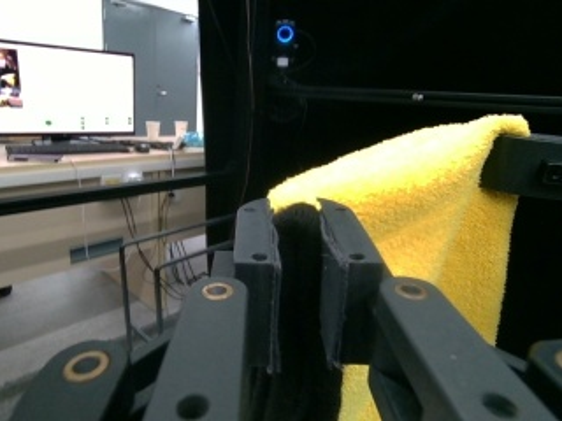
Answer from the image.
Point (x=213, y=116) sits 139 centimeters from the camera.
Point (x=313, y=232) sits 9 centimeters from the camera.
Point (x=36, y=323) sits 157 centimeters from the camera.
Point (x=206, y=123) sits 138 centimeters from the camera.
Point (x=239, y=118) sits 143 centimeters from the camera.
